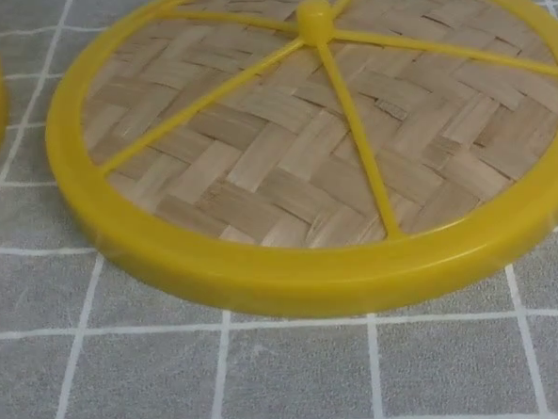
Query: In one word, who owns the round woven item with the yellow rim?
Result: Unknown
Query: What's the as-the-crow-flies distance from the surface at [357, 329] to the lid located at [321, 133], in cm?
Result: 8.0 cm
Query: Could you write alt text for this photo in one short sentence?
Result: A round woven cover with a yellow rim, spokes and central knob lies on a grey gridded surface.
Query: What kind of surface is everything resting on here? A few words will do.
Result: Grey surface with white grid lines
